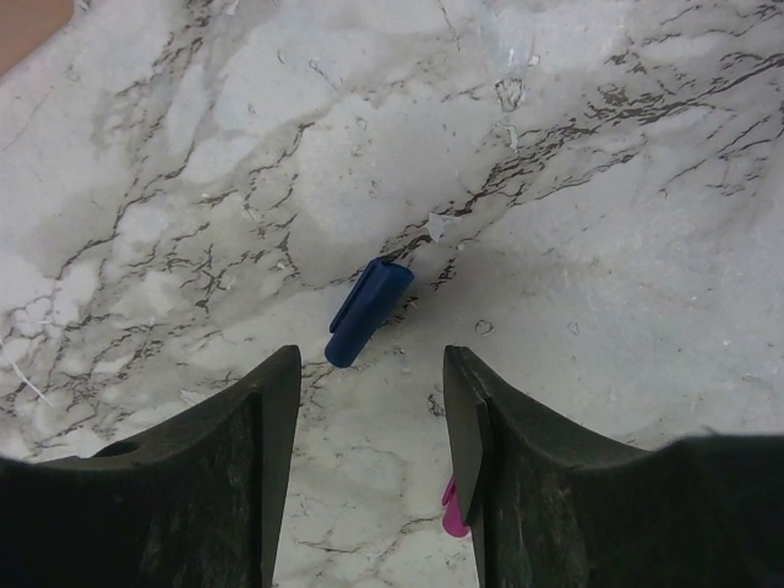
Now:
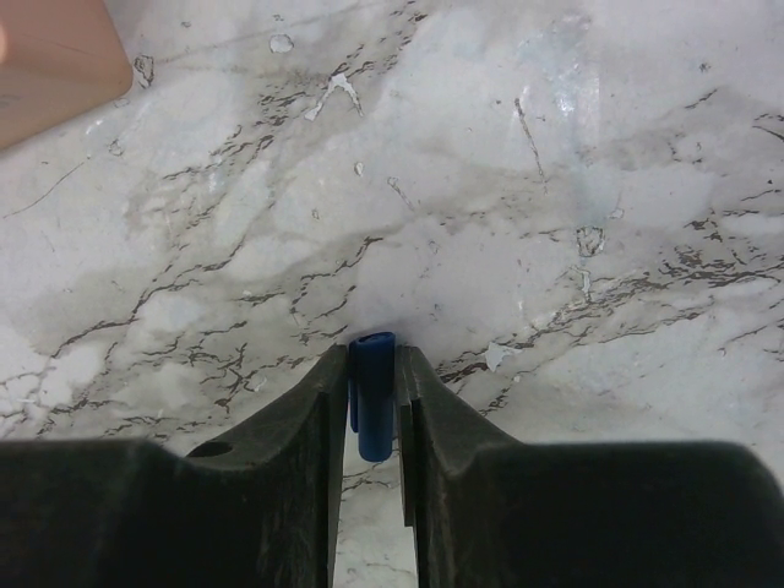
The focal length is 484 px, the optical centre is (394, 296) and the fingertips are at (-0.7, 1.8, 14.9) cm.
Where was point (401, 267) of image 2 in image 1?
[335, 149]
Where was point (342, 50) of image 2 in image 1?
out of view
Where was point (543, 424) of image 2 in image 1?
[494, 291]
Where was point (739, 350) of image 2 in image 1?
[681, 190]
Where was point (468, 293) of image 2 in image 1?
[401, 165]
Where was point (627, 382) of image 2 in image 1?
[570, 238]
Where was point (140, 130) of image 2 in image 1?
[89, 52]
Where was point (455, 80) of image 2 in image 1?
out of view
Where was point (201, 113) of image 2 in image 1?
[137, 25]
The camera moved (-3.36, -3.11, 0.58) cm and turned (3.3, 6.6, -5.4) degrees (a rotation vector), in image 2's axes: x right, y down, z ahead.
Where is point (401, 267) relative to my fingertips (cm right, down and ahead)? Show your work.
In image 1: (335, 149)
Lens distortion: small
Without the rotation = (335, 149) rotated by (-3.3, -6.6, 5.4) degrees = (292, 169)
Parallax in x = 292 − 401 = -109 px
Pixels from centre = 292 − 394 = -102 px
Depth = (focal length × move right − pixels from centre × move ahead) / parallax = (484 × (-3.36) − (-102) × 0.58) / (-109) = (-1626.24 − (-59.16)) / (-109) = -1567.08 / (-109) = 14.4 cm
Right of the camera = (x − centre x) × depth / focal length = (401 − 394) × 14.4 / 484 = 0.2 cm
Down from the camera = (y − centre y) × depth / focal length = (267 − 296) × 14.4 / 484 = -0.9 cm
Offset = (right, down, depth) − fingertips = (0.2, -0.9, 14.4) − (-0.7, 1.8, 14.9) = (0.9, -2.7, -0.5) cm
Between the fingers? no
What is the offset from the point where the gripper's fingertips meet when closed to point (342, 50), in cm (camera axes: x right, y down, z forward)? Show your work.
In image 1: out of view, so can't triangulate
Estimated depth ≈ 13.0 cm
Right of the camera = (x − centre x) × depth / focal length = (342 − 394) × 13.0 / 484 = -1.4 cm
Down from the camera = (y − centre y) × depth / focal length = (50 − 296) × 13.0 / 484 = -6.6 cm
Offset = (right, down, depth) − fingertips = (-1.4, -6.6, 13.0) − (-0.7, 1.8, 14.9) = (-0.7, -8.4, -1.9) cm
Between the fingers? no
